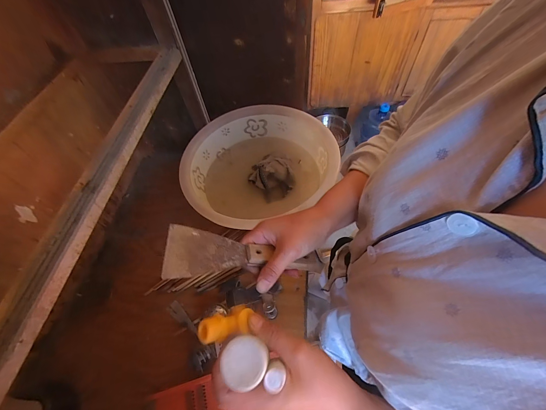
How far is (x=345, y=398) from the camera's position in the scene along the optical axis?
0.733 feet

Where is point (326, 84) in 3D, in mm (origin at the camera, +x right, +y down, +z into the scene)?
(370, -837, 1730)

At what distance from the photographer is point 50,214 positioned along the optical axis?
0.52 meters

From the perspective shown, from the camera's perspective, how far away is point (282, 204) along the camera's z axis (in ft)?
2.15

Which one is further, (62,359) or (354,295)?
(62,359)

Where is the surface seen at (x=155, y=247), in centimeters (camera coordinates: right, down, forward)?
(-29.3, 10.7, 62.2)

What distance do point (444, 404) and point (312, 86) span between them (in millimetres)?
1852

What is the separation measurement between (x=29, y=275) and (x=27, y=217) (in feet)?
1.01

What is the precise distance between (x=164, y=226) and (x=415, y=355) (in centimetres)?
62.9

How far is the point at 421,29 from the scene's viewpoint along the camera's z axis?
1381 mm

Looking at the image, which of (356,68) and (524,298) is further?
(356,68)

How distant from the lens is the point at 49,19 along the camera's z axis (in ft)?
1.61

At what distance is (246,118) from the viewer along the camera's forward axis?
70.8cm

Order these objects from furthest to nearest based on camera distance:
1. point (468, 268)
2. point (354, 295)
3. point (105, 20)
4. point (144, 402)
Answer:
point (105, 20), point (144, 402), point (354, 295), point (468, 268)

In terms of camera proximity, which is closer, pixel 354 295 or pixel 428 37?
pixel 354 295

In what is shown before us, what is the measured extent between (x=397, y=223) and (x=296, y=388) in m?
0.17

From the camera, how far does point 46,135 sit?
1.691ft

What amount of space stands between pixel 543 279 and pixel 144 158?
89.6 centimetres

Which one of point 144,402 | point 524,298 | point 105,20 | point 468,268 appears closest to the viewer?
point 524,298

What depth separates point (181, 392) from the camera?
1.471 feet

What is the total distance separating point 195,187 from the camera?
60.6 cm

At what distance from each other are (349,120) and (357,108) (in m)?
0.12

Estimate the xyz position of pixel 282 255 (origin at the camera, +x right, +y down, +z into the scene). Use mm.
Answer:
(11, 58, 284)
